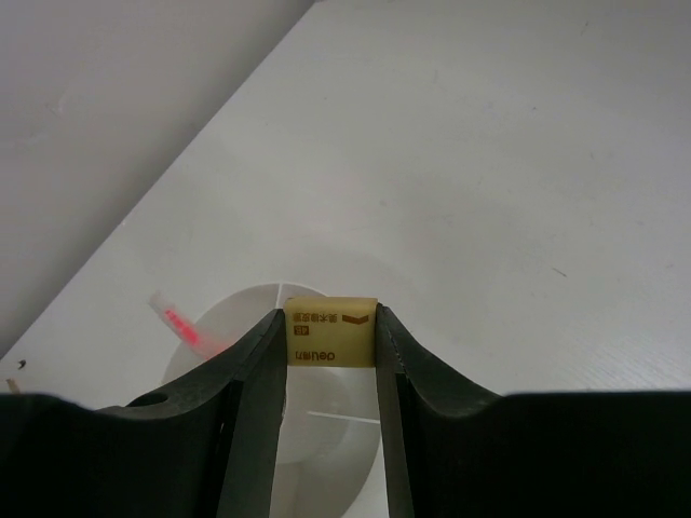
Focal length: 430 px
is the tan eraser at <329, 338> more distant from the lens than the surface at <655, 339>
no
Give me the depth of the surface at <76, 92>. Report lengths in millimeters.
about 400 mm
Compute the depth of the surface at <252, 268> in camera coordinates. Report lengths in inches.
about 15.4 in
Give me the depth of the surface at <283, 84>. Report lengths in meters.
about 0.469 m
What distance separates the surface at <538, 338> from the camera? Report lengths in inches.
about 11.5 in
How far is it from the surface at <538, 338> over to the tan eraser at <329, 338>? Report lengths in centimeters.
about 20.7 cm
